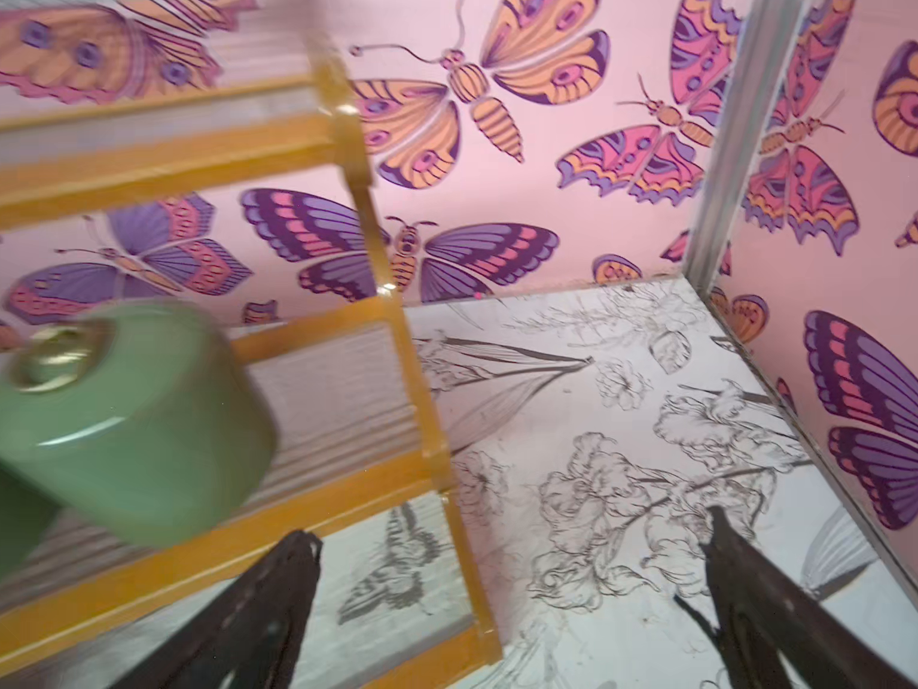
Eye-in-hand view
### Looking at the gripper, is the green canister at (124, 413) off to its left or its right?
From what I can see, left.

### What forward distance along the approach axis separates the fingertips from the green canister at (124, 413) in centimeters?
4.5 cm.

